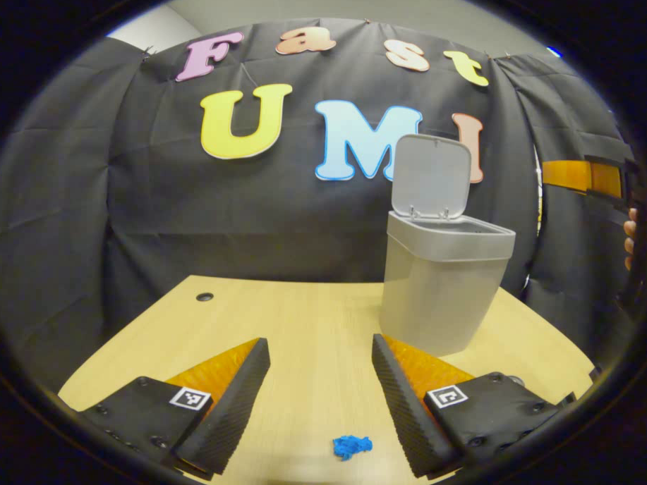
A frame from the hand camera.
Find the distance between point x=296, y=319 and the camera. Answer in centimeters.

56.8 cm

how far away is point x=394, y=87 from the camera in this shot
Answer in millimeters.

654 mm

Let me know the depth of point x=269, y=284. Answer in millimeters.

784 mm

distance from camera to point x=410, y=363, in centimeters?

10.1 cm

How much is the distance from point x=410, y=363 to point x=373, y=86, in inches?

37.0 in

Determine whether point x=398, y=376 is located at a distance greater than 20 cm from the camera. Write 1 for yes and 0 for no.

0

